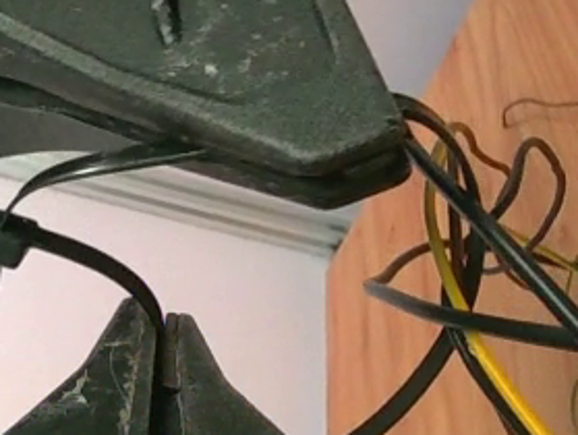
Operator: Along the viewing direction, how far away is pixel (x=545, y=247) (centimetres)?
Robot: 43.4cm
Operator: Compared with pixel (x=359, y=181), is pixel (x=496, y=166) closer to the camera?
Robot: No
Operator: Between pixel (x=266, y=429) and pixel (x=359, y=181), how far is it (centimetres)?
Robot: 3.3cm
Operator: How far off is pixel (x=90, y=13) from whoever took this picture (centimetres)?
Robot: 12.5cm
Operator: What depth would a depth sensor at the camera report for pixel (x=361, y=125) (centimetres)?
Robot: 9.8cm
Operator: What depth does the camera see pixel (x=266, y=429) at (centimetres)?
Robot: 8.9cm
